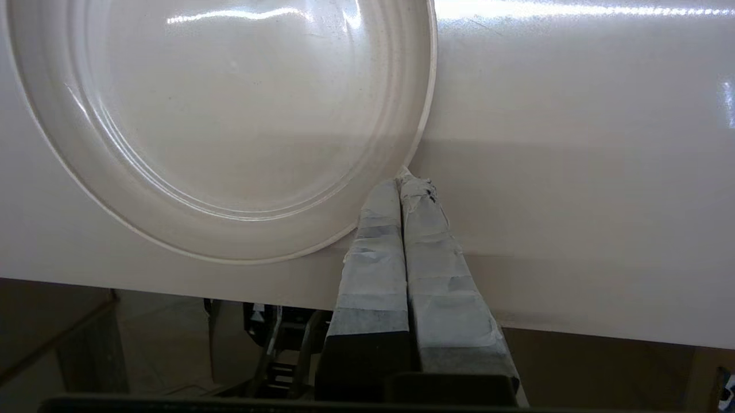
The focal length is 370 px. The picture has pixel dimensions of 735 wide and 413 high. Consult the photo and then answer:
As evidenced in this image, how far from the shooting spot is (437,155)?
0.658 ft

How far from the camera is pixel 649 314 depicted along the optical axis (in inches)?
8.42

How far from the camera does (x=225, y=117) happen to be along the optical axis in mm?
198

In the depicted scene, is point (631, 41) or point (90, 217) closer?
point (631, 41)

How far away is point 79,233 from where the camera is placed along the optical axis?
0.237 metres

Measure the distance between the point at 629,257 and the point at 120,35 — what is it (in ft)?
0.969

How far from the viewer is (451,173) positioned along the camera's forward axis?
203mm

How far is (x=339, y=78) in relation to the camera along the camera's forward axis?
7.37 inches

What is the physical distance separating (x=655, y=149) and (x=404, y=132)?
129 millimetres

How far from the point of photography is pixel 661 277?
8.14 inches

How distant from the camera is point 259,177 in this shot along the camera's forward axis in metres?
0.205

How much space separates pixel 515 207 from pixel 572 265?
0.049 metres

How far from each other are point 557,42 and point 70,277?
32.8 cm

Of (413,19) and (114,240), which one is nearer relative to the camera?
(413,19)

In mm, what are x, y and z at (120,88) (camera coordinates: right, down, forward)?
(-133, -63, 196)

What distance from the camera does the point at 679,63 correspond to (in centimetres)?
17.6

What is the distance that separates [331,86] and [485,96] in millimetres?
79

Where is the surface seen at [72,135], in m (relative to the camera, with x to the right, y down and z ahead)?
(-0.160, -0.038, 0.197)

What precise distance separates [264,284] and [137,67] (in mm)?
142

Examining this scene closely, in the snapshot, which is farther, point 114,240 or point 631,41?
point 114,240

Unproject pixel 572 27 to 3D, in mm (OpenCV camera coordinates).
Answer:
(97, -86, 176)
